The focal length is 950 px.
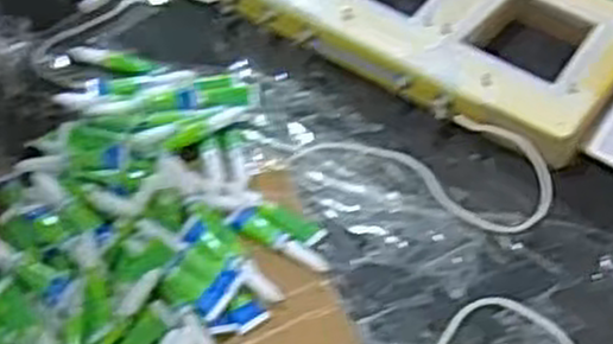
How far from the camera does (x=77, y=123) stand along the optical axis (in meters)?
0.74

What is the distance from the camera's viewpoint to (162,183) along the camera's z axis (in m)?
0.69

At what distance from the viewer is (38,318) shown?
2.106ft

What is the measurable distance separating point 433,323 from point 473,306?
0.097ft

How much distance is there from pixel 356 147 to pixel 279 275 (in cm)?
12.9

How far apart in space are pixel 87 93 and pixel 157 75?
0.06 meters

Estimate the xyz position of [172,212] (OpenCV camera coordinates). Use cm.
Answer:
(-9.0, 2.7, 68.5)

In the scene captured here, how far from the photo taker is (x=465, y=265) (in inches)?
26.19

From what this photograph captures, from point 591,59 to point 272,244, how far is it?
286 millimetres

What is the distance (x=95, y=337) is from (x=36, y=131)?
0.722 feet

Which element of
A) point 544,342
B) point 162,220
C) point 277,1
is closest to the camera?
point 544,342

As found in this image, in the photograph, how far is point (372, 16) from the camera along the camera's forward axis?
778mm

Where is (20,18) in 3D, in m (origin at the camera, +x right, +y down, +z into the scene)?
(-0.240, -0.133, 0.854)

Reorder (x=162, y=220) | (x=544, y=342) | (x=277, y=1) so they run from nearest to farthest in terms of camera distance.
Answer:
(x=544, y=342), (x=162, y=220), (x=277, y=1)

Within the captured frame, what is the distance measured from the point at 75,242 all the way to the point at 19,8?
285 millimetres

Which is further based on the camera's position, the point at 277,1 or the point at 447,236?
the point at 277,1

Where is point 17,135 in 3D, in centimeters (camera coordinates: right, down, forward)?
(-21.8, -2.9, 77.4)

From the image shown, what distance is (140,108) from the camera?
2.488 ft

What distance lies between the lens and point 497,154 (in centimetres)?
72.2

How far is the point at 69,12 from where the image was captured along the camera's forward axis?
0.86 meters

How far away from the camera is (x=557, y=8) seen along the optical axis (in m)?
0.77

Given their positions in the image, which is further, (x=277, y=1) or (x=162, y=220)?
(x=277, y=1)
